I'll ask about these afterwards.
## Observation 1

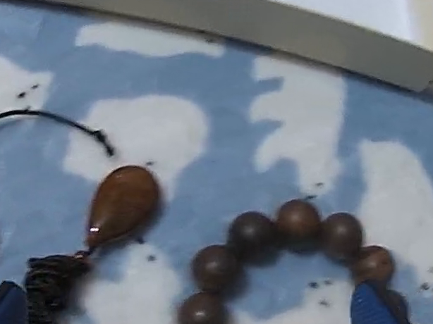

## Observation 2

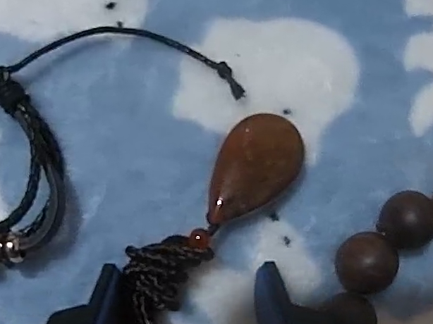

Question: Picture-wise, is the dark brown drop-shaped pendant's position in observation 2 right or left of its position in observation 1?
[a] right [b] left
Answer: a

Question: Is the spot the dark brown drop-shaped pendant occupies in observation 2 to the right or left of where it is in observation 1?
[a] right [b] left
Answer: a

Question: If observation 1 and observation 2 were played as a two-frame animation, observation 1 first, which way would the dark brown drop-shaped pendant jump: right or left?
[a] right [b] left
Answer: a

